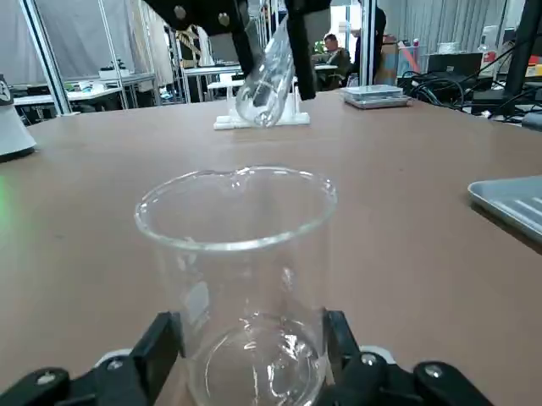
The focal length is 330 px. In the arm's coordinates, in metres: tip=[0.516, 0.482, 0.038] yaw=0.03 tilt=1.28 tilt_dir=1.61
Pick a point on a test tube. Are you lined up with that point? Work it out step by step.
Test tube: at (267, 79)
Where the gripper would land, going straight down: (254, 319)
Error right in the image ≈ 0.011 m
Error up in the image ≈ 0.181 m
Image right, in the arm's axes = (cos(yaw), sin(yaw)) = (cos(0.03), sin(0.03)) = (1.000, 0.030)
Image up, in the arm's axes = (-sin(yaw), cos(yaw)) = (-0.030, 1.000)
Move = error right * image right + error up * image up = 0.011 * (1.000, 0.030) + 0.181 * (-0.030, 1.000) = (0.006, 0.181) m
Target = tip + move = (0.516, 0.482) + (0.006, 0.181) = (0.522, 0.663) m
Distance to move = sqrt(0.006^2 + 0.181^2) = 0.181 m
Lined up (within 0.02 m)? 0.181 >= 0.02, so no
